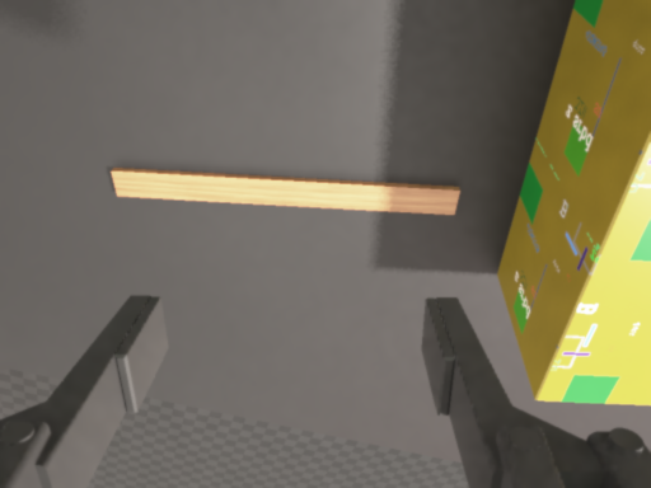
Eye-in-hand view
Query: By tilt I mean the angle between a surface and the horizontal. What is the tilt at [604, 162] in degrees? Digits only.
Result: 90
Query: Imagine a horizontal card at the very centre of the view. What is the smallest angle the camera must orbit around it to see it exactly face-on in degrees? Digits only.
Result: 39
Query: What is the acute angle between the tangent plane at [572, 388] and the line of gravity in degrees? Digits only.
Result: 90
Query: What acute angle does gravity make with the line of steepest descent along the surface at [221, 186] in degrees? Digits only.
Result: 90
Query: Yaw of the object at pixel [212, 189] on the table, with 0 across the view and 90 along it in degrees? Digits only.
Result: 2
